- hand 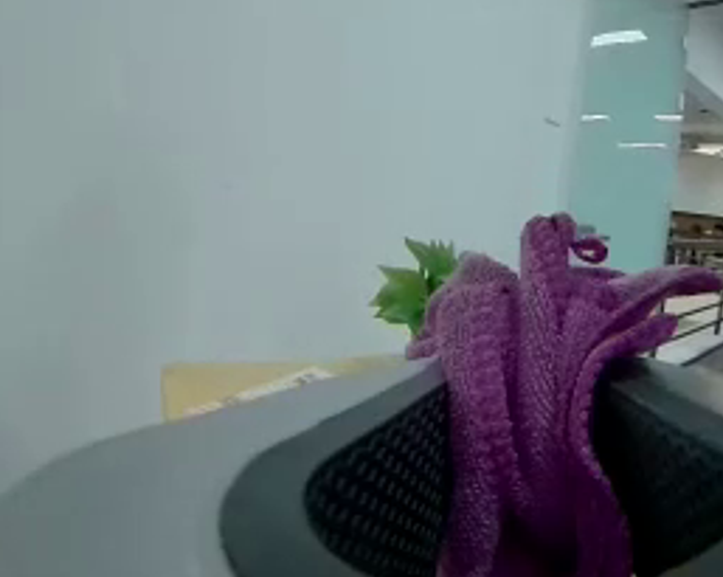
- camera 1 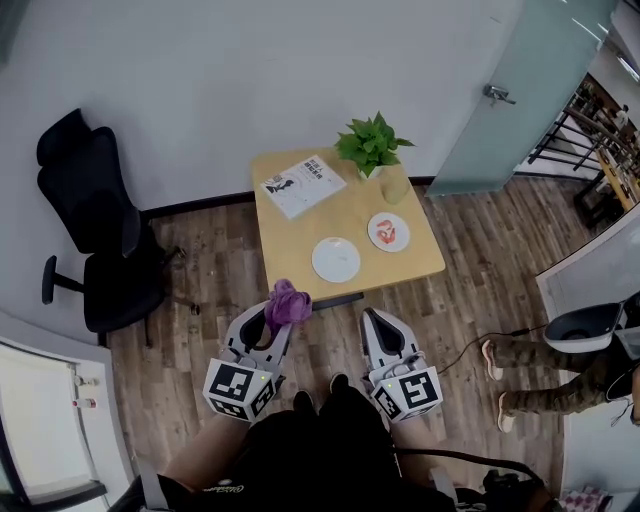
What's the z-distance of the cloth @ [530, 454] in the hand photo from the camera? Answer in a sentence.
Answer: Its depth is about 91mm.
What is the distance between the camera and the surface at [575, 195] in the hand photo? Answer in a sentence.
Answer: It's about 1426mm away.
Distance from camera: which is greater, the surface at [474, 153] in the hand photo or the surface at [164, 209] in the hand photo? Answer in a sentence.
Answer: The surface at [474, 153] in the hand photo is farther.
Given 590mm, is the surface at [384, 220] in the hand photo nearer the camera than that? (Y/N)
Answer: N
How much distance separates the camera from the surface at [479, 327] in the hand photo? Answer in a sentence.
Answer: The depth is 101mm.
